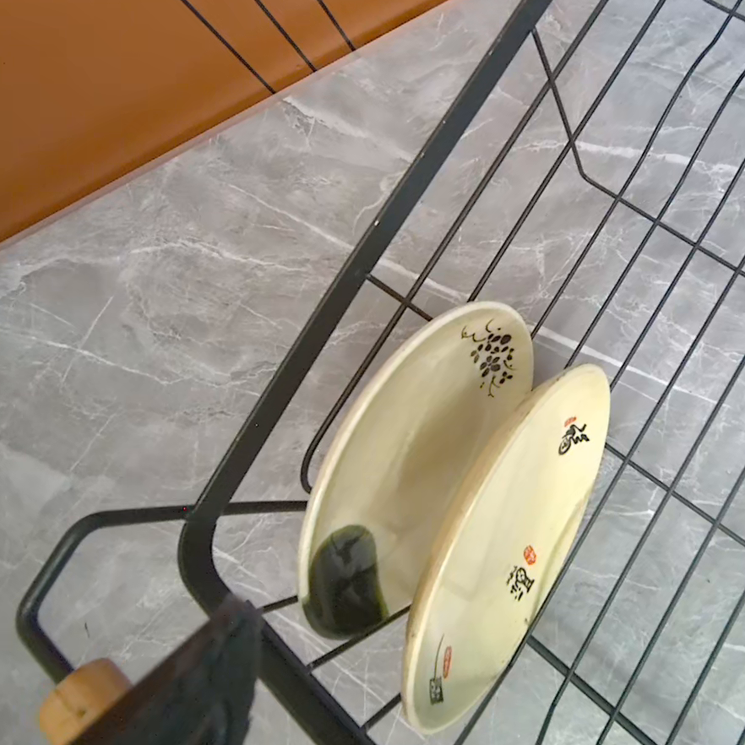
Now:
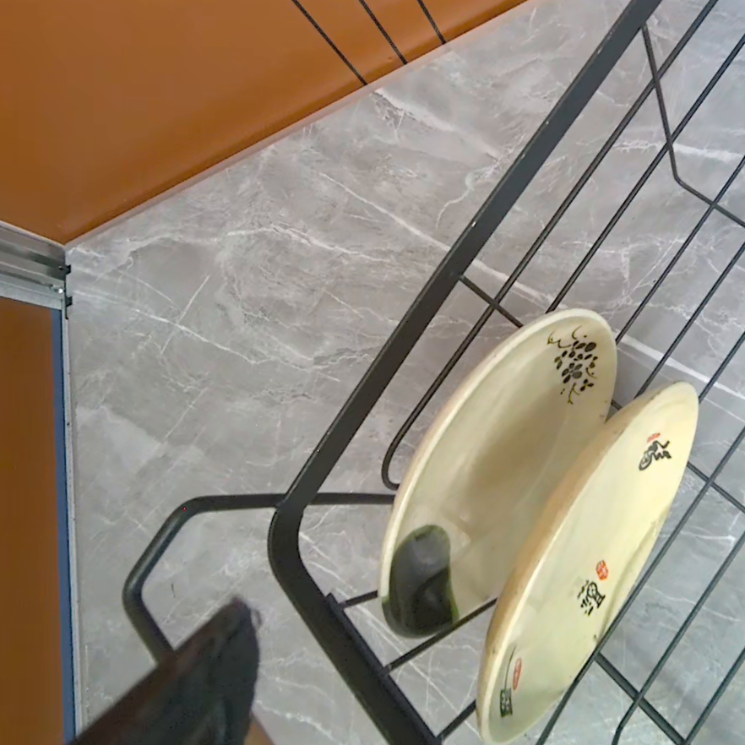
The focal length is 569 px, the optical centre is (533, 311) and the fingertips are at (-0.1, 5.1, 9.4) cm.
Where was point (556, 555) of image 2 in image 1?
[482, 543]
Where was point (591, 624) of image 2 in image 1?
[522, 608]
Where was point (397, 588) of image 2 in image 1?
[317, 589]
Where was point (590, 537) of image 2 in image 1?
[515, 524]
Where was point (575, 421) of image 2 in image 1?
[496, 413]
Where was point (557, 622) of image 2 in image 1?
[488, 609]
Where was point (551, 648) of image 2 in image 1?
[482, 635]
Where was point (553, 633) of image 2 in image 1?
[484, 620]
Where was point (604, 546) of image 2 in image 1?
[530, 532]
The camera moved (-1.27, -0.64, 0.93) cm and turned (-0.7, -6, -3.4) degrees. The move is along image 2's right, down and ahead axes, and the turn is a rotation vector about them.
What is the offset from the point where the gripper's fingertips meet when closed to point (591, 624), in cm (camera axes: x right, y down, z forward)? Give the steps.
Match in image 1: (522, 608)
Lens distortion: small
Corrected for the turn = (522, 608) rotated by (0.7, 6, 3.4) degrees = (564, 600)
Shift in x = 564 − 591 = -27 px
Pixels from centre = 564 − 533 = 31 px
Depth = (focal length × move right − pixels from centre × move ahead) ÷ shift = (569 × (-1.27) − 31 × 0.93) ÷ (-27) = (-722.63 − 28.83) ÷ (-27) = -751.46 ÷ (-27) = 27.8 cm
Right of the camera ≈ 2.9 cm
Down from the camera ≈ 14.3 cm
From the fingertips = (right, down, depth) − fingertips = (2.9, 14.3, 27.8) − (-0.1, 5.1, 9.4) = (3.0, 9.2, 18.4) cm
Between the fingers? no
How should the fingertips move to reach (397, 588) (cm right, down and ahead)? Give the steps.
Match in image 1: (317, 589)
Lens distortion: small
Corrected for the turn = (317, 589) rotated by (0.7, 6, 3.4) degrees = (369, 560)
Shift in x = 369 − 397 = -28 px
Pixels from centre = 369 − 533 = -164 px
Depth = (focal length × move right − pixels from centre × move ahead) ÷ shift = (569 × (-1.27) − (-164) × 0.93) ÷ (-28) = (-722.63 − (-152.52)) ÷ (-28) = -570.11 ÷ (-28) = 20.4 cm
Right of the camera ≈ -4.9 cm
Down from the camera ≈ 9.3 cm
From the fingertips = (right, down, depth) − fingertips = (-4.9, 9.3, 20.4) − (-0.1, 5.1, 9.4) = (-4.8, 4.2, 11.0) cm
Between the fingers? no
